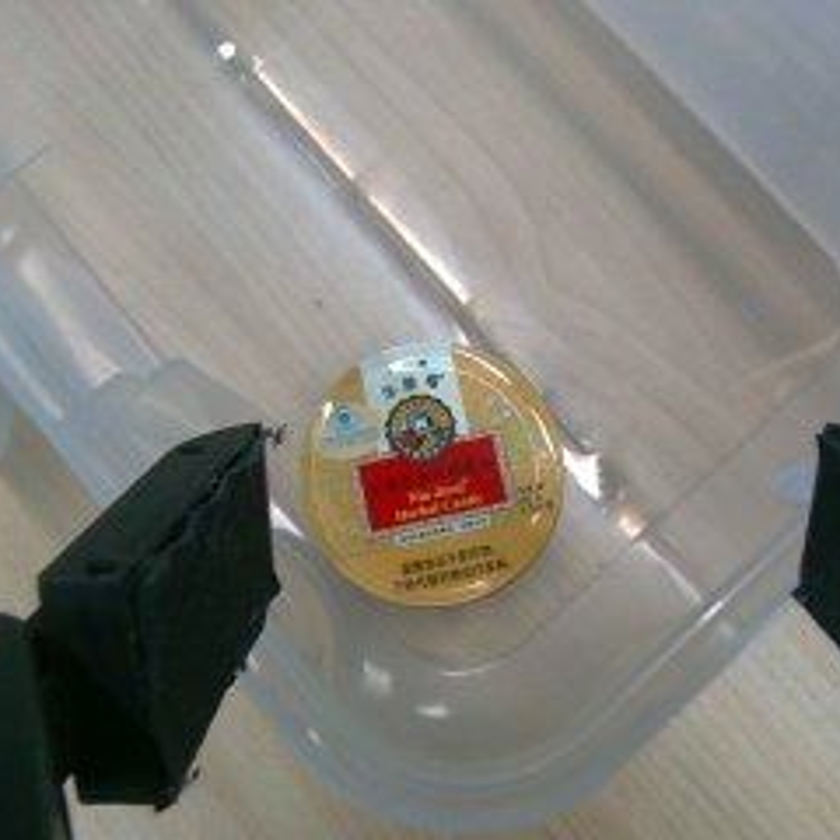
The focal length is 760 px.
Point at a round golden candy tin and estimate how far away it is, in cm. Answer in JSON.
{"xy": [432, 456], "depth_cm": 19.7}
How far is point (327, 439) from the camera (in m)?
0.199
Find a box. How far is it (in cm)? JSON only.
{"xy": [778, 215], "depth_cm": 23.6}
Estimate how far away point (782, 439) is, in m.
0.227
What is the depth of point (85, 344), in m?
0.227
